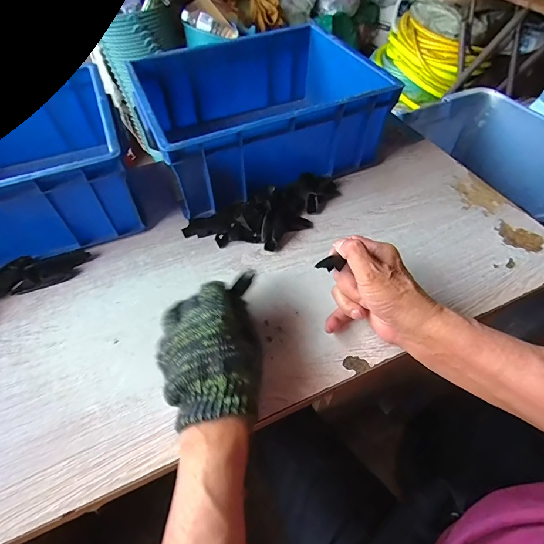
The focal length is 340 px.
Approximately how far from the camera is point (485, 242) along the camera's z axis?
0.461 metres

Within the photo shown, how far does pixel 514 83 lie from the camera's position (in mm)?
1753

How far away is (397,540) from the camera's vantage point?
379mm

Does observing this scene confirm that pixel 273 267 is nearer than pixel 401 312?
No

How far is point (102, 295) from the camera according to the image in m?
0.416

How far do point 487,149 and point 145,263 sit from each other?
864 millimetres

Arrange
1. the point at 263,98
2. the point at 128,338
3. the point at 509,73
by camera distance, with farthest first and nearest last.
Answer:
the point at 509,73 > the point at 263,98 > the point at 128,338

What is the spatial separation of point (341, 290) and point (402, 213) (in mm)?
197

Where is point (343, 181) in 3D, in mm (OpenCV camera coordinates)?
(114, -145, 543)

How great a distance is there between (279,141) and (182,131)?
218 millimetres

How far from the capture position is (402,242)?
466 millimetres

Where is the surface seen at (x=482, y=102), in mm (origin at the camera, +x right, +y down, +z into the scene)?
(491, -395, 805)

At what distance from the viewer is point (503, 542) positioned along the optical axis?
0.904 feet

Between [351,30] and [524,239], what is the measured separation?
2.214 m

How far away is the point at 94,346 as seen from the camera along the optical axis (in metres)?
0.374

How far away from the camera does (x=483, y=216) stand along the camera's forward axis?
0.488 meters

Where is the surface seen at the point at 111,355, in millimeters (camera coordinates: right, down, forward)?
(-179, 94, 368)

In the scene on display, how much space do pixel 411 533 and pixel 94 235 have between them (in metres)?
0.529

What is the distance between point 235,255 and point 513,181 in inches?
30.33

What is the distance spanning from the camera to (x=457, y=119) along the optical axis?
0.829 meters

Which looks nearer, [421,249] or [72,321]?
[72,321]

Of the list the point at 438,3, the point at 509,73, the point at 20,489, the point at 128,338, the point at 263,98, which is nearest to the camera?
the point at 20,489

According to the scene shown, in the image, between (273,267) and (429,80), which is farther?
(429,80)
